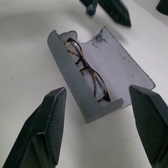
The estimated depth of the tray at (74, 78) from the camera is 7 inches.
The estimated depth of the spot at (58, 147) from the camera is 3 inches.
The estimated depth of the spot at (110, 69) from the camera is 10 inches.
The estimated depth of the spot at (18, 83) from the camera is 7 inches.
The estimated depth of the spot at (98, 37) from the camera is 11 inches.
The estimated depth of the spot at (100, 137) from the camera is 6 inches.
